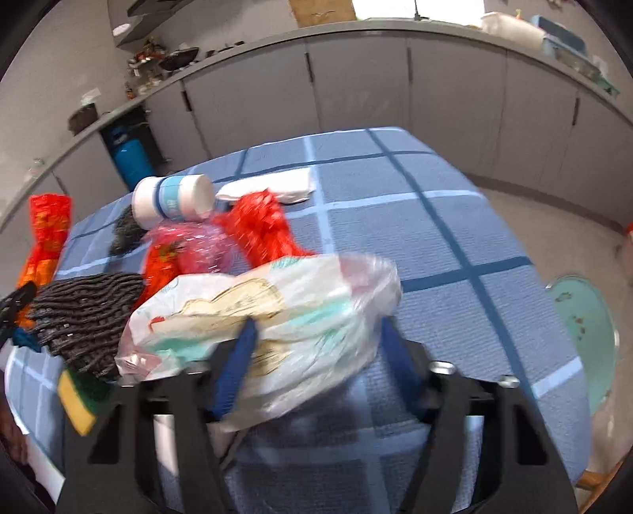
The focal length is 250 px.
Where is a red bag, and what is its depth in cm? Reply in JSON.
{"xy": [256, 222], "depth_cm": 19.1}
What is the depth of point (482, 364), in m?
0.12
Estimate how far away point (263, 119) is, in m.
1.13
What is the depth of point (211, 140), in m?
1.33
